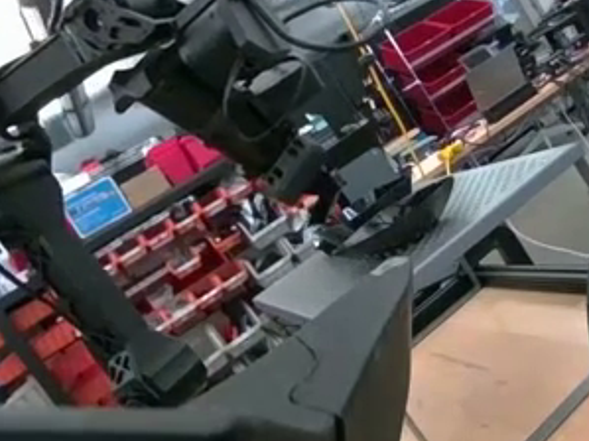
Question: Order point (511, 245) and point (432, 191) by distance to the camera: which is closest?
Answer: Point (432, 191).

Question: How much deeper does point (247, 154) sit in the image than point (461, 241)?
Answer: Approximately 14.1 cm.

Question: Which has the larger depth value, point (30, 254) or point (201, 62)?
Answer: Point (30, 254).

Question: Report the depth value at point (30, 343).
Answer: Approximately 264.8 cm.

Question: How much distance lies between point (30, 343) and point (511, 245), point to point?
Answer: Approximately 226.4 cm.

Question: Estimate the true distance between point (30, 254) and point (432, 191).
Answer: Approximately 42.0 cm.

